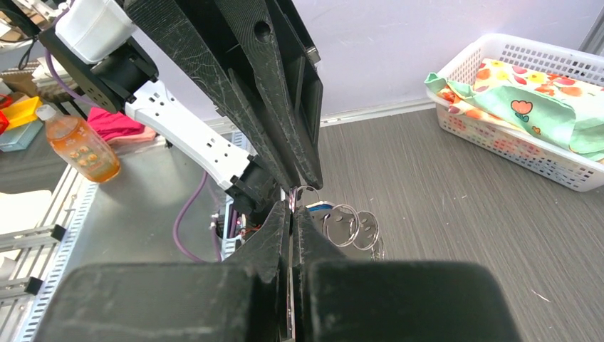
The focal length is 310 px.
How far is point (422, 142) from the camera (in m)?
0.656
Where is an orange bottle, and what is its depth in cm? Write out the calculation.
Position in the image: (79, 151)
Endpoints: (60, 157), (91, 128)
Apparent size = √((91 - 60)² + (157 - 128)²) = 42 px
Actual size ≈ 8.7 cm
Distance from the camera = focal length × actual size / apparent size = 310 × 8.7 / 42 = 64.2 cm
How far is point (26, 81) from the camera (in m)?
2.495
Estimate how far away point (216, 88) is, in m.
0.151
